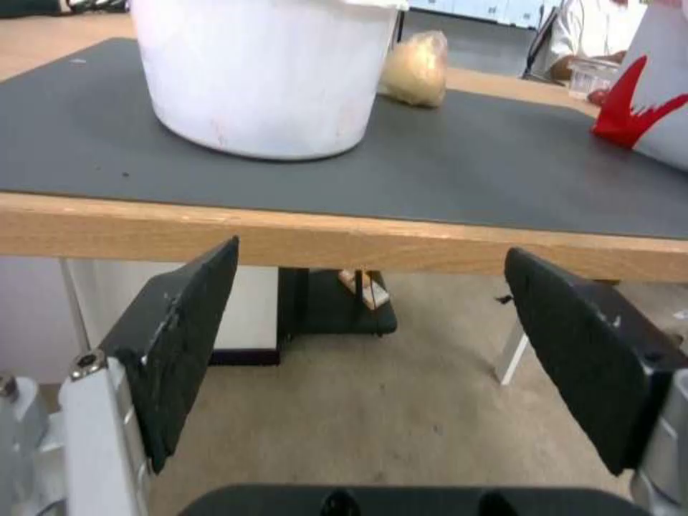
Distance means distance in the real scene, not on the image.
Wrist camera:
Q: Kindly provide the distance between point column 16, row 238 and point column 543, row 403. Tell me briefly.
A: roughly 1.408 m
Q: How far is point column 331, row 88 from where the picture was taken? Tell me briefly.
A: Approximately 0.257 m.
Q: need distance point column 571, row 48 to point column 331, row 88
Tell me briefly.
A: They're about 2.152 m apart.
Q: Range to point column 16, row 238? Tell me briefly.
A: I'd estimate 0.204 m.
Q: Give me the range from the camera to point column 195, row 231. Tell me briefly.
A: That's 0.218 m.
